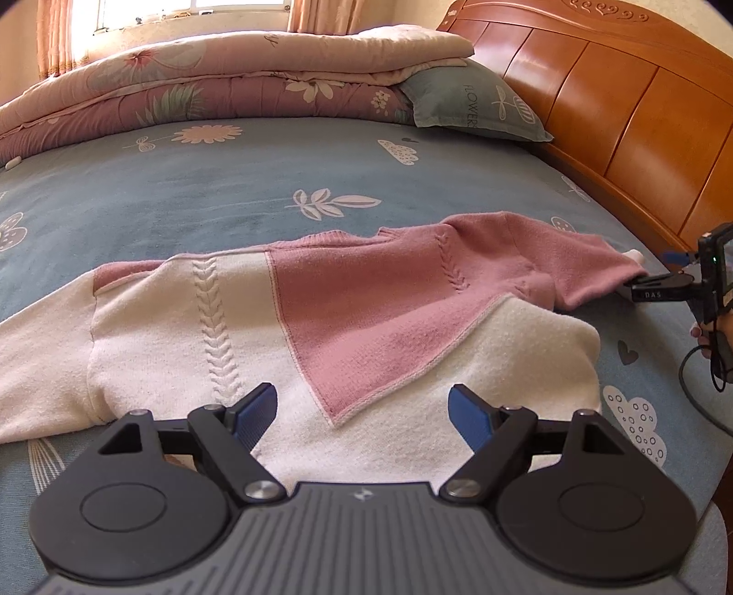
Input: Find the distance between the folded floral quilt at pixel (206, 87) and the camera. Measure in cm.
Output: 63
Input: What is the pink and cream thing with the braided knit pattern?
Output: It looks like a knitted sweater spread out on the bed.
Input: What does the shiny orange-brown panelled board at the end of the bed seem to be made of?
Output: It seems to be made of polished wood.
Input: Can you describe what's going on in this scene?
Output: A two-tone knitted garment lies across a bed with a blue-grey patterned sheet, with a folded quilt and a pillow behind it. A dark gripper is in the foreground, and another black gripper reaches in from the right near the end of a pink sleeve. Part of a window with peach curtains shows at the back.
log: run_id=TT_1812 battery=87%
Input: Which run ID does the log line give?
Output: The run ID in the log line is TT_1812.
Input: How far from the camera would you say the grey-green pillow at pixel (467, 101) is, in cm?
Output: 72
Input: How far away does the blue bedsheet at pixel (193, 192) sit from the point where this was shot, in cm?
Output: 41
